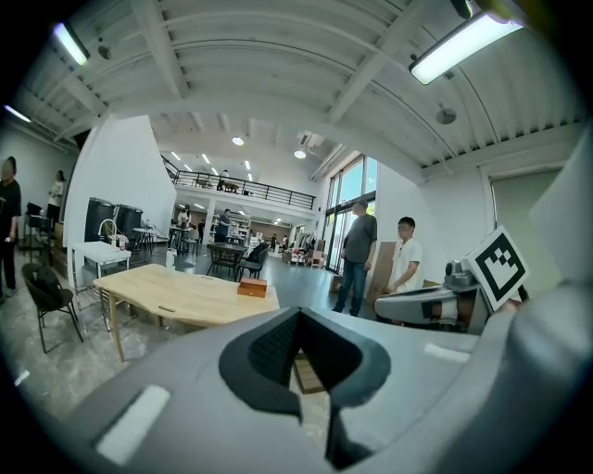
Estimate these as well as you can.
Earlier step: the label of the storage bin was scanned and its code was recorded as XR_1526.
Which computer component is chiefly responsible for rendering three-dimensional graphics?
The graphics processing unit (GPU)
The small brown wooden box @ (251,287): less than 2 metres from camera? (Y/N)
Y
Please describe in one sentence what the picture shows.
The picture is a wide-angle view past a gripper into a bright, high-ceilinged indoor space with tables, chairs, several people and an upper level with a railing.
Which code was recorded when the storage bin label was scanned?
XR_1526
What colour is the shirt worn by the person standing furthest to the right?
The shirt is white.
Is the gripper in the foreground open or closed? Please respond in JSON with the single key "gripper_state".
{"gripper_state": "open"}
